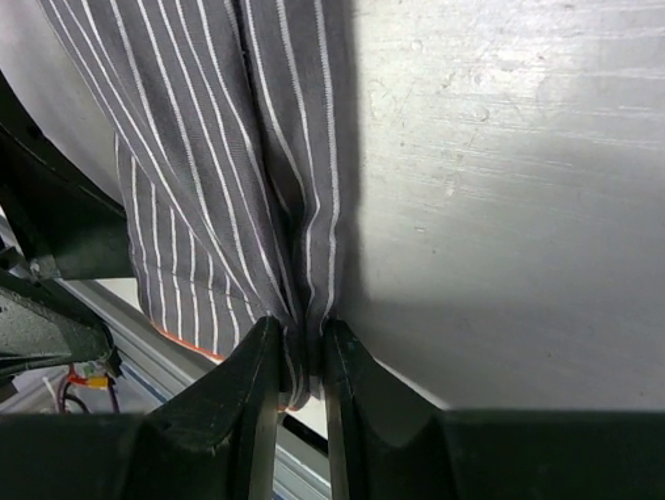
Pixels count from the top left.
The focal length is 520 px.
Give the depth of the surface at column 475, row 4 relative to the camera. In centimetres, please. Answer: Its depth is about 7.8 centimetres.
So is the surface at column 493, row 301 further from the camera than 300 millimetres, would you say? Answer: no
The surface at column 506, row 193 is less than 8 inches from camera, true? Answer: yes
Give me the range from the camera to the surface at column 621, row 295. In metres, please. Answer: Around 0.087 metres.
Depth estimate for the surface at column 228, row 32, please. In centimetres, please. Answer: Roughly 10.4 centimetres.
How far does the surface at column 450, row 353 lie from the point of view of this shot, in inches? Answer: It's 4.9 inches away.
